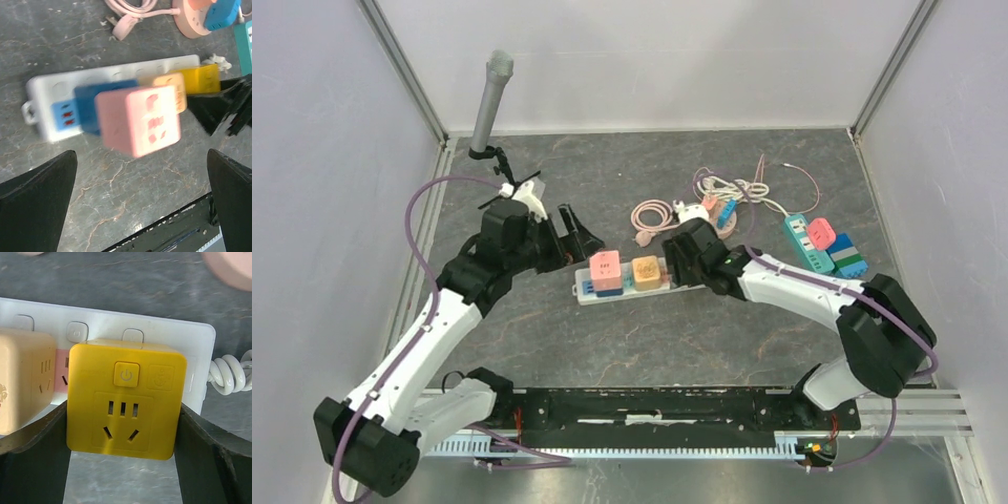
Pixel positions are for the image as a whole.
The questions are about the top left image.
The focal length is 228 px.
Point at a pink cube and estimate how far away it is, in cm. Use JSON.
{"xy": [141, 120], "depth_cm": 19.6}
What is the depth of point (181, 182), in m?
0.47
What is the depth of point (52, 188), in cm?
11.0
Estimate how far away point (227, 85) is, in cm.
36.7
